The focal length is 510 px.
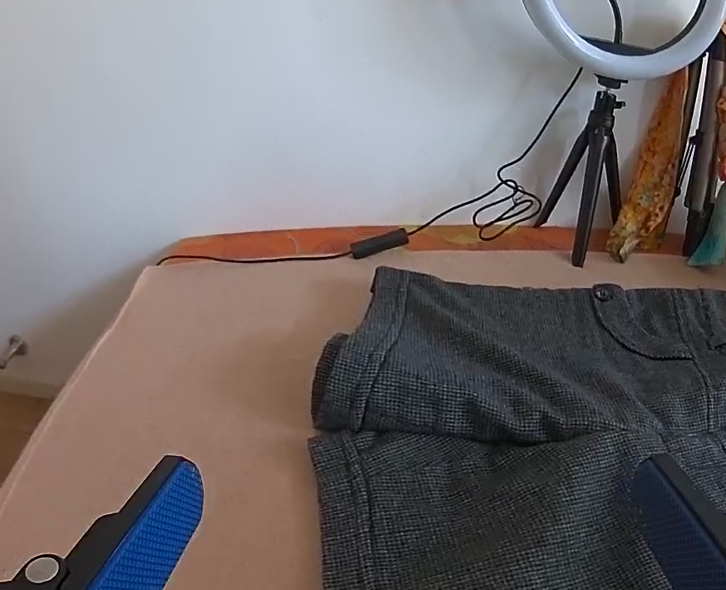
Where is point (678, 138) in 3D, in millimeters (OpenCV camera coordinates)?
(388, -201, 531)

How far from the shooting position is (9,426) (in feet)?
2.874

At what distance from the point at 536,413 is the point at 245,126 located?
0.499m

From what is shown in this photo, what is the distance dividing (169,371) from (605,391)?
378 millimetres

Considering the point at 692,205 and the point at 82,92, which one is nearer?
the point at 692,205

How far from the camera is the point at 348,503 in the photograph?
1.007 feet

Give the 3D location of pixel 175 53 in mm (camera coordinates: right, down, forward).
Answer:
(-247, -308, 576)

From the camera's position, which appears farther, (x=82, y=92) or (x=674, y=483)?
(x=82, y=92)

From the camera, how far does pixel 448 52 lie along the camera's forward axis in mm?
553

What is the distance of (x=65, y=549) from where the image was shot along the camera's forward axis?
0.958 ft

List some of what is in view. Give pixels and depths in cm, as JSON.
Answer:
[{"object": "pink blanket", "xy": [195, 407], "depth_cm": 41.1}]

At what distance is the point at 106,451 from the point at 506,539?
31.5 cm

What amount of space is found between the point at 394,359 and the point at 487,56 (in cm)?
39.9

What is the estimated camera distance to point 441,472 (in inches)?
12.82

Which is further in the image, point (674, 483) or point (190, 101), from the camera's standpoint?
point (190, 101)

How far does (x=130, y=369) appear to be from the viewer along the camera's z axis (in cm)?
45.9

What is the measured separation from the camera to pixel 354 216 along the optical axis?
68.1cm

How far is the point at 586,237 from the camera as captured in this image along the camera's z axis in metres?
0.554
